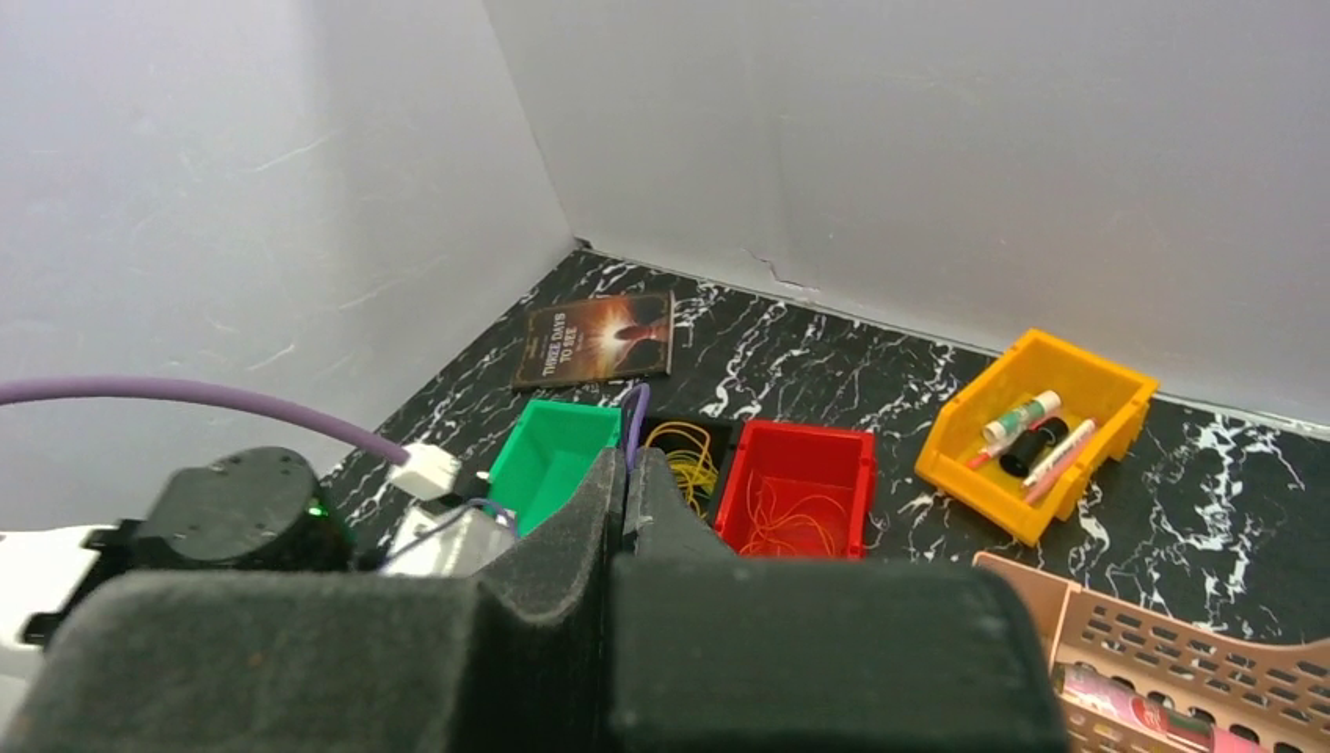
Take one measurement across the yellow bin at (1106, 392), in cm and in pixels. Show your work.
Actual size ≈ 12.4 cm
Edge pixels: (970, 384), (1098, 467)
Apparent size = √((1098 - 970)² + (467 - 384)²) = 153 px
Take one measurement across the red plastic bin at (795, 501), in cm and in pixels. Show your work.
Actual size ≈ 12.3 cm
Edge pixels: (728, 484), (871, 501)
Apparent size = √((871 - 728)² + (501 - 484)²) = 144 px
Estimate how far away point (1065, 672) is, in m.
0.468
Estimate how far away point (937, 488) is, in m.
0.649
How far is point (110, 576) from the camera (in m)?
0.321
